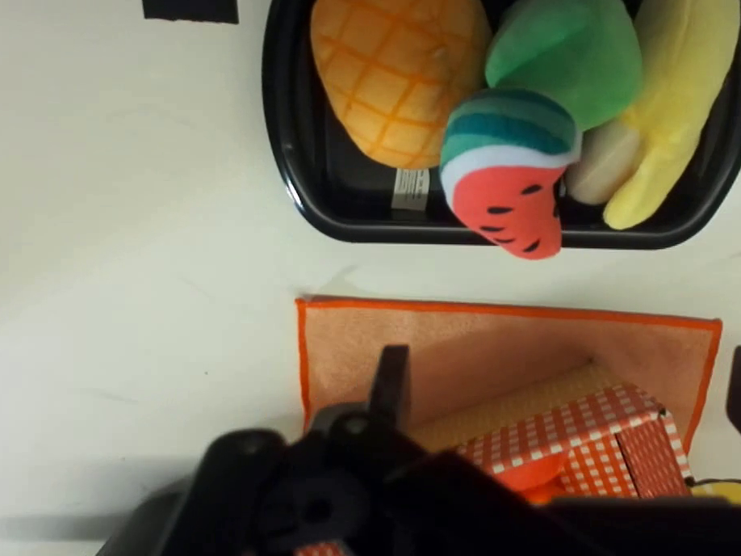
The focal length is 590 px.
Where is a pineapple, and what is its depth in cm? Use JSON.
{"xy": [399, 49], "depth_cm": 24.8}
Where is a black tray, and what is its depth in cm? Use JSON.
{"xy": [338, 183], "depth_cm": 34.6}
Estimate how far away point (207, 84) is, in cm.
32.8
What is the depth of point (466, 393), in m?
0.406
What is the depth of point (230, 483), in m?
0.098
